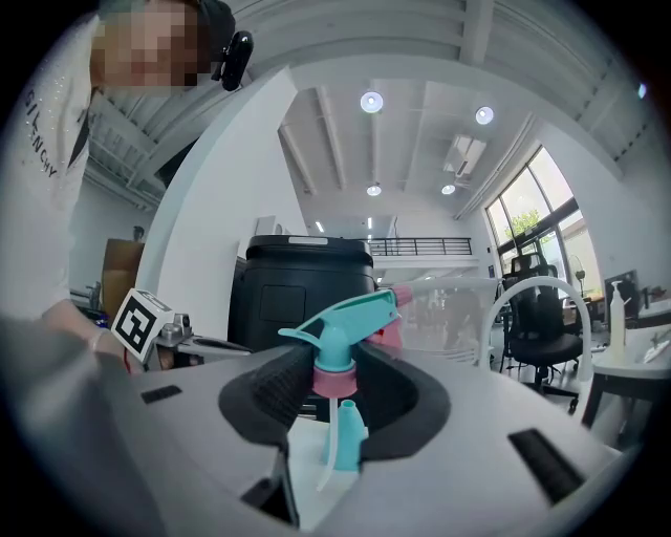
| the spot at (x=350, y=229) z distance from camera (metres) | 6.4 |
| the spot at (x=370, y=138) distance from viewpoint (metres) | 3.8 |
| line length the spot at (x=319, y=244) to the spot at (x=383, y=187) (metres) | 6.1 |
